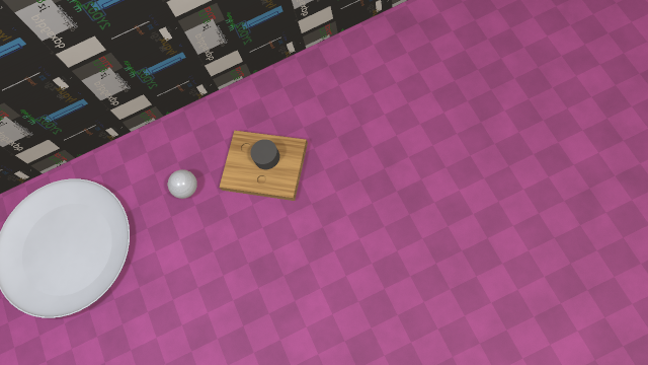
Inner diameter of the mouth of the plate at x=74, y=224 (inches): 7.7
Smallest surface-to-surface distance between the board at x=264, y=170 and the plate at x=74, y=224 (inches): 5.3
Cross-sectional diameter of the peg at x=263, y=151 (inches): 1.5
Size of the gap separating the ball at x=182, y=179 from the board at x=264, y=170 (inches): 1.2
